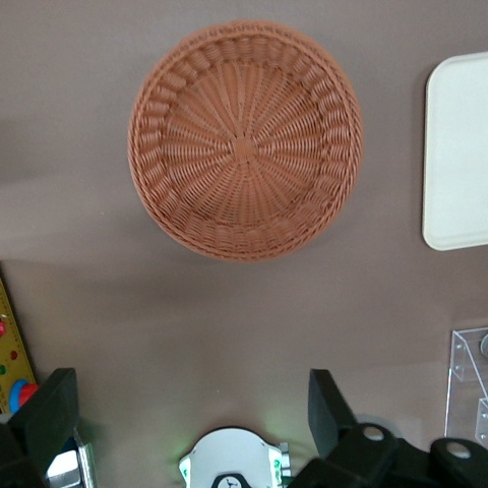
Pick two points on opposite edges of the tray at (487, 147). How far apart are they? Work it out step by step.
Physical size ≈ 27.0 cm
Opposite edges: (484, 52), (484, 244)
Size in the image = 244 - 52 = 192 px
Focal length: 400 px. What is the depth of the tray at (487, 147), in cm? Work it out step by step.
Depth = focal length · physical size / size in the image = 400 · 27.0 / 192 = 56.2 cm
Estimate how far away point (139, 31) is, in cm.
49.5
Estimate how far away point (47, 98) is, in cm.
51.8
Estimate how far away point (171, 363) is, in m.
0.66
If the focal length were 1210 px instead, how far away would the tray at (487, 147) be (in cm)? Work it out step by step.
Depth = focal length · physical size / size in the image = 1210 · 27.0 / 192 = 170.2 cm
